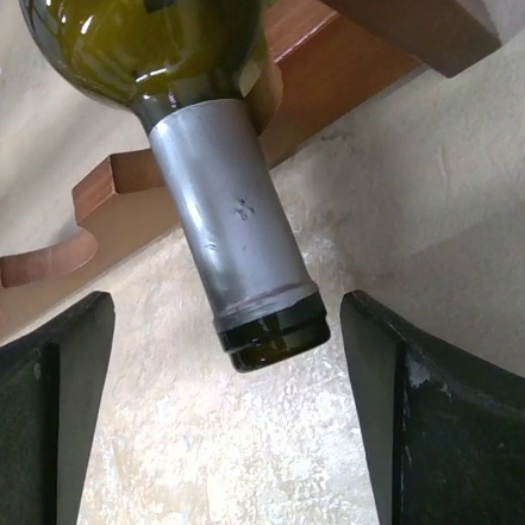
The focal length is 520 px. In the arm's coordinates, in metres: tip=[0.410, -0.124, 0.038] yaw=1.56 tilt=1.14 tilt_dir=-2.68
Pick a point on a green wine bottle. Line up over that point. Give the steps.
Green wine bottle: at (143, 19)
Spot straight below the gripper: (289, 297)
Gap right in the image ~ 0.007 m (measured parallel to the ground, though from here the point appears left of the landing spot)
Gap up in the image ~ 0.069 m
Image right, in the arm's axes = (cos(yaw), sin(yaw)) = (cos(1.56), sin(1.56)) = (0.011, 1.000)
Image up, in the arm's axes = (-sin(yaw), cos(yaw)) = (-1.000, 0.011)
Move = gap right * image right + gap up * image up = 0.007 * (0.011, 1.000) + 0.069 * (-1.000, 0.011) = (-0.069, 0.008) m
Target = tip + move = (0.410, -0.124) + (-0.069, 0.008) = (0.341, -0.116) m
Distance to move = sqrt((-0.069)**2 + 0.008**2) = 0.069 m
Lined up already (within 0.02 m)? 0.069 >= 0.02, so no
